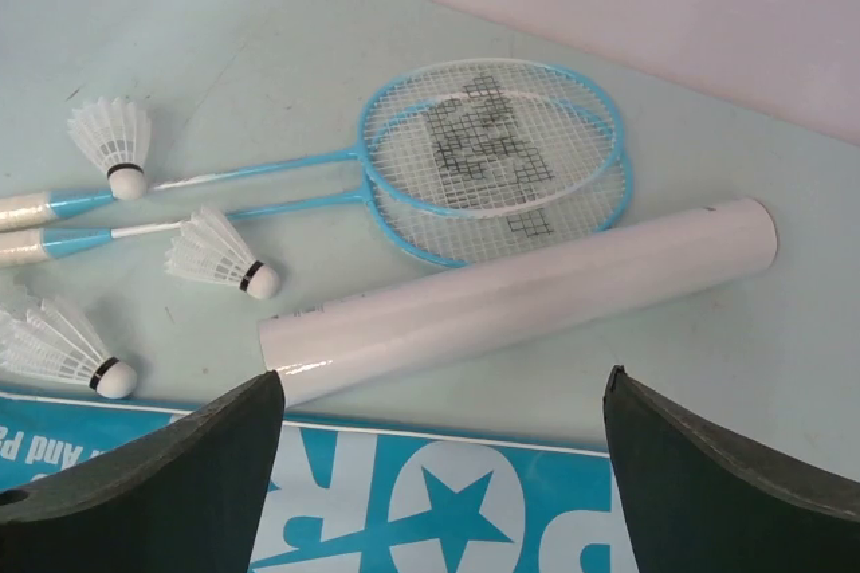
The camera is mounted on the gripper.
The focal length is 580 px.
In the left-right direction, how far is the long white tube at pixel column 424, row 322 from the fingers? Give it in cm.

left by 1.4

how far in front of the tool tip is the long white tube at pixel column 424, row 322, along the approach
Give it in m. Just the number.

0.172

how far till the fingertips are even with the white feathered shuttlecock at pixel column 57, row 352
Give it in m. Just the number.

0.151

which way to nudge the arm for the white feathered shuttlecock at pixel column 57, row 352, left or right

left

